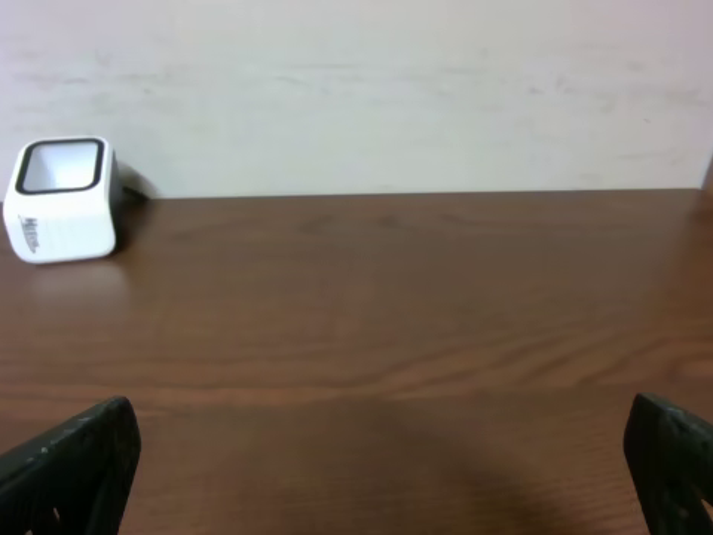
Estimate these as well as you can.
Question: Give me the fingertip distance to the white scanner.
[1] 243 millimetres
[2] 445 millimetres
[3] 133 millimetres
Answer: [2] 445 millimetres

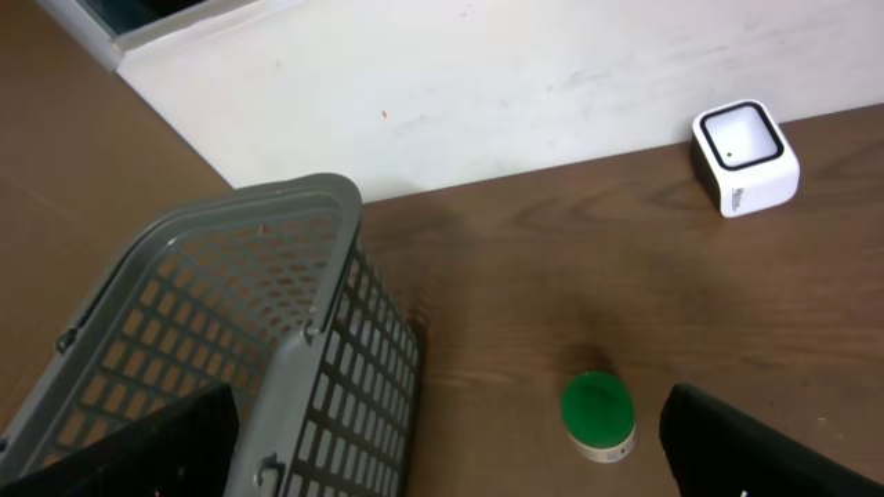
Question: Give me the fingertip distance to the jar.
[1] 364 millimetres
[2] 748 millimetres
[3] 522 millimetres
Answer: [1] 364 millimetres

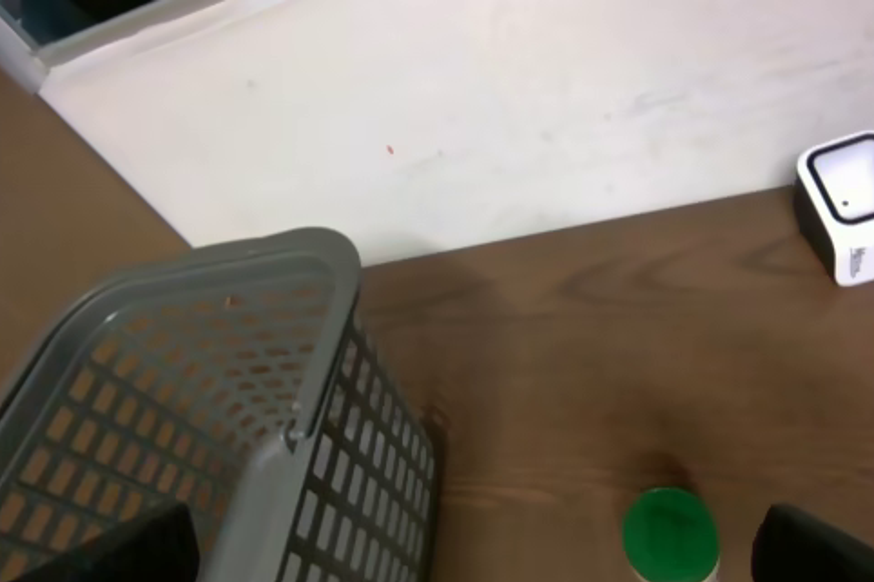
Question: Give me the fingertip distance to the green-lidded jar.
[1] 89 millimetres
[2] 736 millimetres
[3] 180 millimetres
[4] 364 millimetres
Answer: [4] 364 millimetres

